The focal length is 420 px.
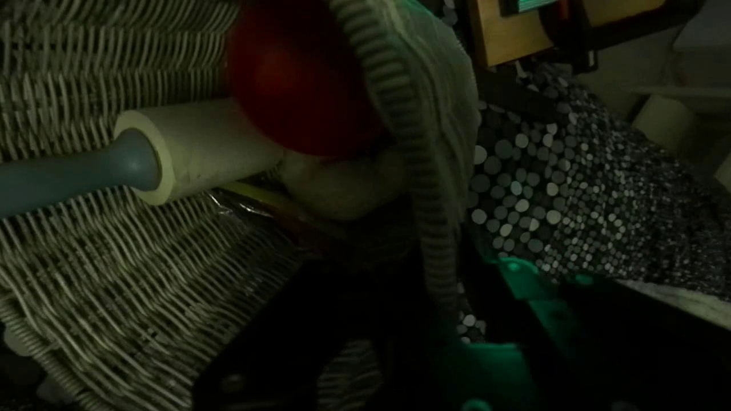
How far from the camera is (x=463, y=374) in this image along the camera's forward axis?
7.8 centimetres

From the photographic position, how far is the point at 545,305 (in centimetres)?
10.1

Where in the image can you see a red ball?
(302, 85)

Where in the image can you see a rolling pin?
[200,149]

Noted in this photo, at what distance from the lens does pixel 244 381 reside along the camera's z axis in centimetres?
8.4
